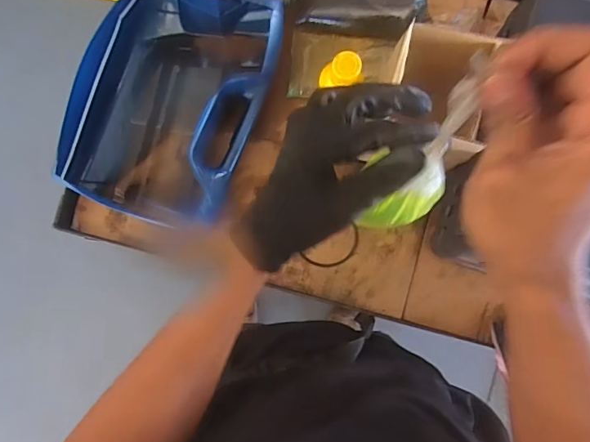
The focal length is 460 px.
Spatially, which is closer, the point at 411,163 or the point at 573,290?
the point at 573,290

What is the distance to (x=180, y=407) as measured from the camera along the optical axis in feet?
1.09

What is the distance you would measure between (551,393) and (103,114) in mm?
578

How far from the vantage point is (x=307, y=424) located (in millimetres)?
332

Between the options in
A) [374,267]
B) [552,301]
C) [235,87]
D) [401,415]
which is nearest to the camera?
[552,301]

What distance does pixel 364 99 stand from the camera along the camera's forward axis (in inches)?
14.29

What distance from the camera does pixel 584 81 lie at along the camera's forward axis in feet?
0.82

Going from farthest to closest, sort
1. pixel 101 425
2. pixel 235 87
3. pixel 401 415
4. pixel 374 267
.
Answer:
pixel 374 267 → pixel 235 87 → pixel 401 415 → pixel 101 425

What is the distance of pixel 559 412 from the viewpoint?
30.4 centimetres

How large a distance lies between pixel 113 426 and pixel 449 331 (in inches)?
17.77

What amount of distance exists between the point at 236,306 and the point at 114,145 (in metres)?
0.38

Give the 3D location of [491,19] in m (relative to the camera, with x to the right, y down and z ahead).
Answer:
(0.253, -0.264, 0.680)

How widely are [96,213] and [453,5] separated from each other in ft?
1.85

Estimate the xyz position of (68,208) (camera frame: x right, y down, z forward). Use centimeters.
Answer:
(-31.9, -1.7, 60.2)

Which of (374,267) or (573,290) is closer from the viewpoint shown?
(573,290)

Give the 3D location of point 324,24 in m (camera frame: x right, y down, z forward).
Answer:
(0.033, -0.268, 0.670)

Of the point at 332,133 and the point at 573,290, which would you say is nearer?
the point at 573,290

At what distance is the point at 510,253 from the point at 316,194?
0.14 meters

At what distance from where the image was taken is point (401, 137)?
1.129 ft

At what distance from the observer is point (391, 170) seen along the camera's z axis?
1.124 ft

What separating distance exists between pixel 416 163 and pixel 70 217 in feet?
1.59

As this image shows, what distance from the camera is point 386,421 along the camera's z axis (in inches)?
13.65

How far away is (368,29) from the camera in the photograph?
2.281 ft
